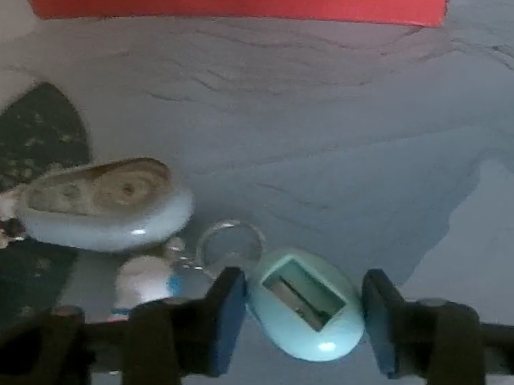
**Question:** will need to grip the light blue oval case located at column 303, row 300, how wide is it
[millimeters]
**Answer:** 37 millimeters.

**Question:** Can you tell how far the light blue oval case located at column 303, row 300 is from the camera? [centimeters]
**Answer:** 14.4 centimeters.

